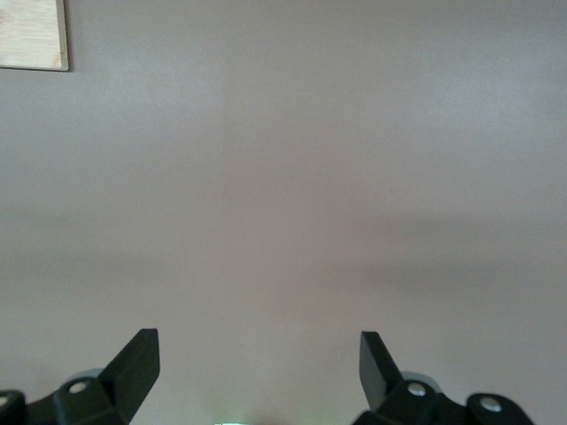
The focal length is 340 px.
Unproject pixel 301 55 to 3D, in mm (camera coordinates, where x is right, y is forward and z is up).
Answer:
(23, 502, 233)

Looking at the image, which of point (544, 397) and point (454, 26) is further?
point (544, 397)

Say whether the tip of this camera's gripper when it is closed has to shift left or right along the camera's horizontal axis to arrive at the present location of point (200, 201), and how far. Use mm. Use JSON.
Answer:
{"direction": "left", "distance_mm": 127}

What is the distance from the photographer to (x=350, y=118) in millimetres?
521

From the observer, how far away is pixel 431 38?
49.4 centimetres

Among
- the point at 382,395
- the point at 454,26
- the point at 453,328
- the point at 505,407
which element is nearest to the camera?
the point at 505,407

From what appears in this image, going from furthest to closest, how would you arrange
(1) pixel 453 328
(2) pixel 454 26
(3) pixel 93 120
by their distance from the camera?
(1) pixel 453 328, (3) pixel 93 120, (2) pixel 454 26

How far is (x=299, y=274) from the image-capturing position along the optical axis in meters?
0.580

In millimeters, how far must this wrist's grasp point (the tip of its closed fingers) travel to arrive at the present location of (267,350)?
487

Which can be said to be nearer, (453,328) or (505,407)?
(505,407)

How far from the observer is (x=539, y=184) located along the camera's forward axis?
21.21 inches

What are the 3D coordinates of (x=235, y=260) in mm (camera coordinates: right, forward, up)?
(-85, 577, -79)

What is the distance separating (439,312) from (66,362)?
0.681 m

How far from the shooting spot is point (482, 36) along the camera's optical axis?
0.492 m

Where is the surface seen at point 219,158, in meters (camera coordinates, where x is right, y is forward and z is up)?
(-0.104, 0.539, 0.086)

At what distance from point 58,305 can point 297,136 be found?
1.672ft

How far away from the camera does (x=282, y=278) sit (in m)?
0.582

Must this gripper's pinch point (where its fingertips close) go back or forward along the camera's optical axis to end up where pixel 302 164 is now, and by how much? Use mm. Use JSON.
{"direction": "forward", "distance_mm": 374}

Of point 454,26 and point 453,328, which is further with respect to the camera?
point 453,328

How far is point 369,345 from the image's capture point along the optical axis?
13.3cm

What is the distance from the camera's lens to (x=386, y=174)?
540 millimetres

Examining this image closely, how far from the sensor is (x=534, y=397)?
625mm

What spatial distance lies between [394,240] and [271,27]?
0.379 meters

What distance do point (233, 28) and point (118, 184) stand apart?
0.985ft

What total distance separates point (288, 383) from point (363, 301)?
0.695 feet

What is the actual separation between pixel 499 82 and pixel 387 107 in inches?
6.61

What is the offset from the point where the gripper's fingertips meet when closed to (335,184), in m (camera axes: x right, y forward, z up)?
(0.089, 0.381, 0.106)
